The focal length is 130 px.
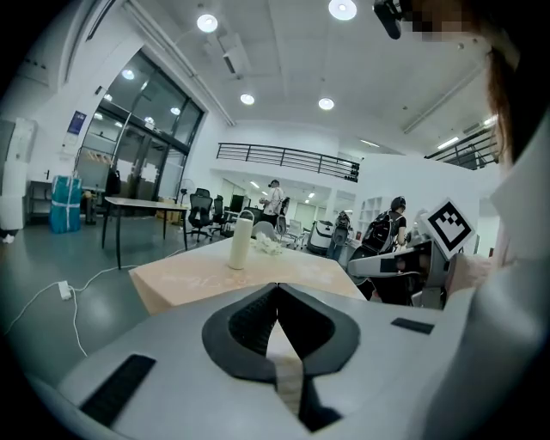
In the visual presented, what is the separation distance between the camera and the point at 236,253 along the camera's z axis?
42.7cm

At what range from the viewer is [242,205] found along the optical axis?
3327 millimetres

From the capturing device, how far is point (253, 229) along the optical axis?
2.046m

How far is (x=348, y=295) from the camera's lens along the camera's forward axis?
39.6cm

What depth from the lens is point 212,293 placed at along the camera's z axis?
280 mm
